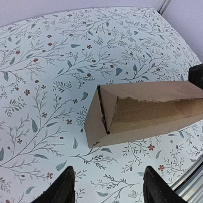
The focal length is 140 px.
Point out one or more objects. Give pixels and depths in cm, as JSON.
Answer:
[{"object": "paper box", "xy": [152, 114], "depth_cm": 16.0}]

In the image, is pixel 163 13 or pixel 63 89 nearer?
pixel 63 89

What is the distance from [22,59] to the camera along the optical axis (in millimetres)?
375

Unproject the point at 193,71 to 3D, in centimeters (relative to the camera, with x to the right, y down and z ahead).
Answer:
(10.2, -3.3, 13.6)

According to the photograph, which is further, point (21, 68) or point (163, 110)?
point (21, 68)

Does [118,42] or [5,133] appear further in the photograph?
[118,42]

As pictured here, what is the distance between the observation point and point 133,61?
449 millimetres

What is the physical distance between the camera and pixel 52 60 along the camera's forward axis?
39.2cm

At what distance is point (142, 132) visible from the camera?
205 millimetres

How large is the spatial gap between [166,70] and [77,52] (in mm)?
308

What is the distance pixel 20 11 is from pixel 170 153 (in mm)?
688

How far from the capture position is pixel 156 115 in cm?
16.3

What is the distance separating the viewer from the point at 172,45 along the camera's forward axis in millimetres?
543

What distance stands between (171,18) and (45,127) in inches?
32.69

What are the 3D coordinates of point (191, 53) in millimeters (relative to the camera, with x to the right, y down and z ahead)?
(423, -229, 561)

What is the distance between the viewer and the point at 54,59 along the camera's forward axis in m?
0.395

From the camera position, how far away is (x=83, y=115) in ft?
1.136

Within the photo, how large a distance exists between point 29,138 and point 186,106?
317mm
